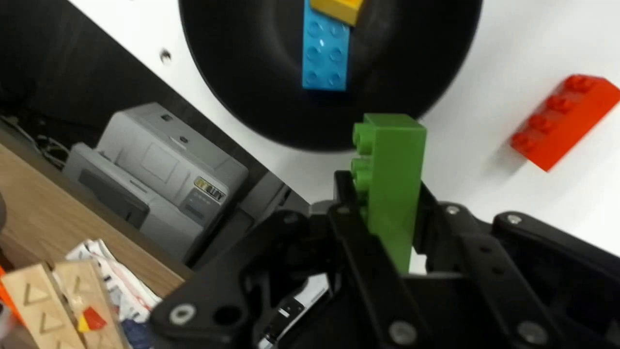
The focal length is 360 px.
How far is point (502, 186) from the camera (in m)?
0.281
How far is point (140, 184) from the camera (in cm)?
98.9
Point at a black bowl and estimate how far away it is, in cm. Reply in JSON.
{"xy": [401, 68], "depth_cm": 24.4}
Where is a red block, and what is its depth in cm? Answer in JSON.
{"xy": [566, 120], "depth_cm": 23.1}
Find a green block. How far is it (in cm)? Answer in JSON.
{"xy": [397, 169], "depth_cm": 14.1}
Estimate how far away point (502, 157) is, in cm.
27.4
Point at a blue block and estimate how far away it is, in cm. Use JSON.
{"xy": [325, 55], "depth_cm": 24.8}
